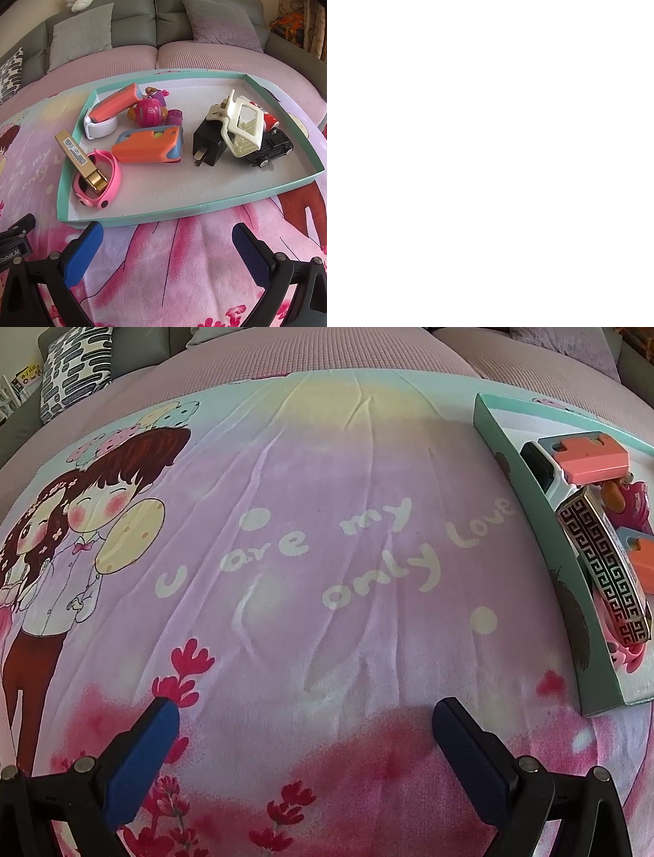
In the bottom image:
1. I'm checking: the cartoon-print blanket at x=305, y=549 further than 200 millimetres from the camera? Write 1 for yes and 0 for no.
0
2. From the camera's point of view, is the point at x=522, y=660 or the point at x=505, y=489 farther away?
the point at x=505, y=489
3. camera to the point at x=503, y=587 distance pls
A rough figure will do.
135 millimetres
